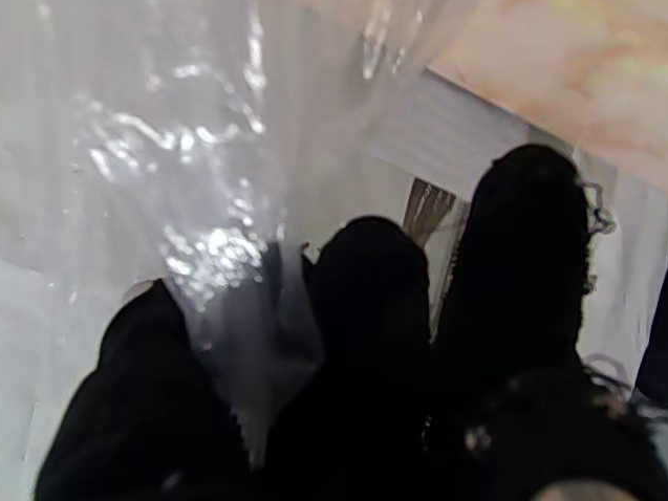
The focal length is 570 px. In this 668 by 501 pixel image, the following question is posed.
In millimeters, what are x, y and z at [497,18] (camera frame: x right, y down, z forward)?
(104, -148, 363)

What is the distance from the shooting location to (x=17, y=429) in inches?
15.07

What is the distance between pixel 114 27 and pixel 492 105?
33.8 cm

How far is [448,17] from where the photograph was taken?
387 millimetres

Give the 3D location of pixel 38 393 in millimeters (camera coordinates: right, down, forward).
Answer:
(-197, 95, 383)

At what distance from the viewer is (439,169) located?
1.709 ft

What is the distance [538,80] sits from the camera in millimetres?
439

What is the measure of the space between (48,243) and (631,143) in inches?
18.93

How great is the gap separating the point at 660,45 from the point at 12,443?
474 millimetres

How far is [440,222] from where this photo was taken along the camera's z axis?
1.710ft

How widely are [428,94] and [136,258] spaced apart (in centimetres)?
29.0

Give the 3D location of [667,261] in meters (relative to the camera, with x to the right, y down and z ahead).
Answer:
(0.377, 0.012, 0.639)

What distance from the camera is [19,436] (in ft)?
1.258

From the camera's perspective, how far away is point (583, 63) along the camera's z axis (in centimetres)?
38.1

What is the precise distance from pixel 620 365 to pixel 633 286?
8.7cm

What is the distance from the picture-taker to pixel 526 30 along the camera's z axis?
14.40 inches

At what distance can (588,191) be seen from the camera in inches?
23.11

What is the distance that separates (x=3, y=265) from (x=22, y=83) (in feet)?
0.398
